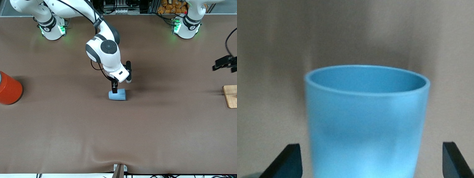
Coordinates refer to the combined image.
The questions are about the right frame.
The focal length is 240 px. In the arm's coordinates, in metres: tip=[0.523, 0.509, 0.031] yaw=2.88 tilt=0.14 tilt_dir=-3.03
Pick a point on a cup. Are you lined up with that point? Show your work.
Cup: pixel (365, 132)
Spot straight below the gripper: (372, 152)
Error right in the picture ≈ -0.005 m
Error up in the picture ≈ 0.024 m
Picture right, in the arm's axes = (cos(yaw), sin(yaw)) = (cos(2.88), sin(2.88)) = (-0.966, 0.259)
Picture up, in the arm's axes = (-sin(yaw), cos(yaw)) = (-0.259, -0.966)
Move = error right × picture right + error up × picture up = -0.005 × (-0.966, 0.259) + 0.024 × (-0.259, -0.966) = (-0.001, -0.024) m
Goal = tip + move = (0.523, 0.509) + (-0.001, -0.024) = (0.522, 0.485) m
Distance to move = √((-0.001)² + (-0.024)²) = 0.024 m
Lined up (within 0.02 m)? 0.024 ≥ 0.02, so no
